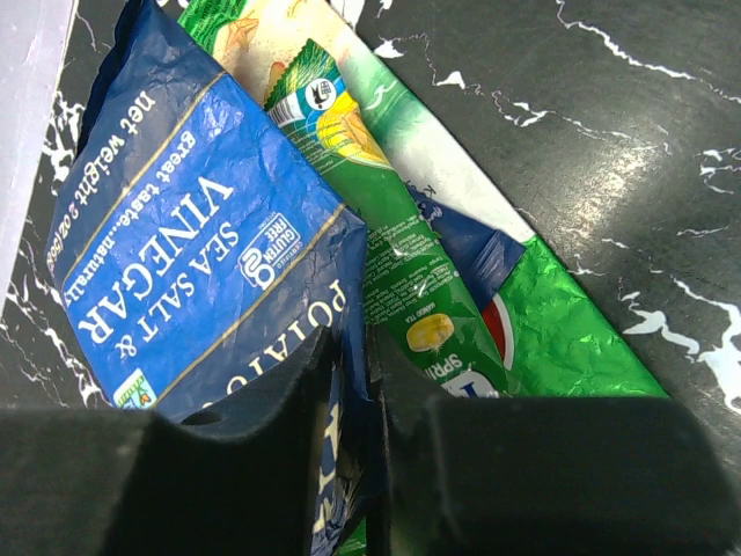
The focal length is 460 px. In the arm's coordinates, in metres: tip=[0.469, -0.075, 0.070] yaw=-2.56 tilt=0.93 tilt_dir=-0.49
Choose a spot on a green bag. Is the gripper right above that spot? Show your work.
Green bag: at (556, 336)
Where the gripper would land: (346, 333)
Error right in the picture ≈ 0.059 m
Error up in the picture ≈ -0.002 m
Picture right, in the arm's axes = (cos(yaw), sin(yaw)) = (cos(-2.56), sin(-2.56)) = (-0.836, -0.549)
Picture up, in the arm's axes = (-sin(yaw), cos(yaw)) = (0.549, -0.836)
Move = error right × picture right + error up × picture up = 0.059 × (-0.836, -0.549) + (-0.002) × (0.549, -0.836) = (-0.050, -0.031) m
Goal = tip + move = (0.469, -0.075) + (-0.050, -0.031) = (0.419, -0.106) m
Distance to move = √((-0.050)² + (-0.031)²) = 0.059 m
Lined up (within 0.02 m)? 0.059 ≥ 0.02, so no
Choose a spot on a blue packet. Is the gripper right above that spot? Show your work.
Blue packet: at (197, 255)
Where the gripper would land: (346, 333)
Error right in the picture ≈ -0.059 m
Error up in the picture ≈ 0.025 m
Picture right, in the arm's axes = (cos(yaw), sin(yaw)) = (cos(-2.56), sin(-2.56)) = (-0.836, -0.549)
Picture up, in the arm's axes = (-sin(yaw), cos(yaw)) = (0.549, -0.836)
Move = error right × picture right + error up × picture up = -0.059 × (-0.836, -0.549) + 0.025 × (0.549, -0.836) = (0.063, 0.011) m
Goal = tip + move = (0.469, -0.075) + (0.063, 0.011) = (0.532, -0.064) m
Distance to move = √(0.063² + 0.011²) = 0.064 m
Lined up (within 0.02 m)? 0.064 ≥ 0.02, so no
